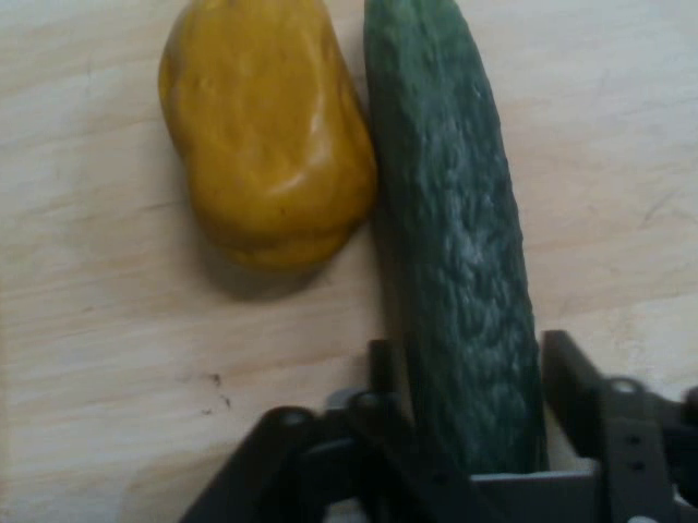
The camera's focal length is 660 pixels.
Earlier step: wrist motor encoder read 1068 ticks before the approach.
What depth does the camera see the lumpy yellow-orange fruit @ (268, 131) at (cm)?
=> About 17.3cm
what's the real distance the cucumber @ (458, 250) to the lumpy yellow-orange fruit @ (268, 131)
Give it in cm.
=> About 5.8cm
I want to know how far the board @ (109, 361) is from the point at (465, 330). Give it in cm.
=> About 12.1cm
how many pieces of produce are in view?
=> Two
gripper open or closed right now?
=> Open
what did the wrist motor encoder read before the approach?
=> The wrist motor encoder read 1068 ticks.
Identify the one closer to the camera: the board @ (109, 361) or the cucumber @ (458, 250).
=> The cucumber
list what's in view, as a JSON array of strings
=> ["cucumber", "lumpy yellow-orange fruit or vegetable", "light wooden surface", "black gripper"]
